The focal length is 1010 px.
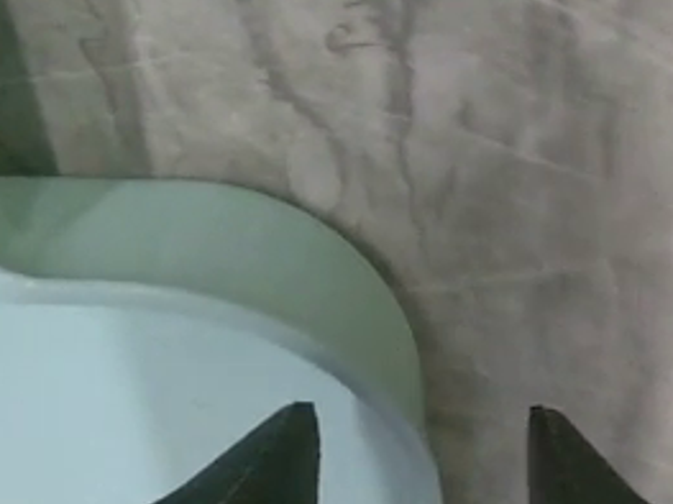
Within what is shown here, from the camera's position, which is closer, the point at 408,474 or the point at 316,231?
the point at 316,231

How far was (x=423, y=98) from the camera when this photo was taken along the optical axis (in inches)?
5.55

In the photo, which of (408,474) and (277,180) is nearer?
(277,180)

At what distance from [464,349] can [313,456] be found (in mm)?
31

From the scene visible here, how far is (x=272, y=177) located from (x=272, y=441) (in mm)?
42

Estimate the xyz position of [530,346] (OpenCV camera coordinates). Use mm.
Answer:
(32, 15, 160)

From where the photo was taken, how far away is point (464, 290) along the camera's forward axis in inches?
6.17

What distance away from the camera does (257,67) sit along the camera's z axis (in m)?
0.144

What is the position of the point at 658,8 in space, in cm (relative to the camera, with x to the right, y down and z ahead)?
(4.2, -3.1, 12.7)

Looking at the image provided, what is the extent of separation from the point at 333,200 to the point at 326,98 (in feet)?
0.054

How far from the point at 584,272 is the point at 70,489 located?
11.0 cm

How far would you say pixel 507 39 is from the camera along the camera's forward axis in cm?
13.4

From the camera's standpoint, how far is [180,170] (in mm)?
155

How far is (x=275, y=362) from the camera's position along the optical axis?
17.1 centimetres

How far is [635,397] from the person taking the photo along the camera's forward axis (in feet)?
0.530

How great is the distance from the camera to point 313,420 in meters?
0.153

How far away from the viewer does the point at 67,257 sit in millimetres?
134

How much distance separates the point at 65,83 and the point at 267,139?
0.030 metres

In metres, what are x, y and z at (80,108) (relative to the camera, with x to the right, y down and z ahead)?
(-0.037, -0.021, 0.153)

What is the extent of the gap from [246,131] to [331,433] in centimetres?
5.8
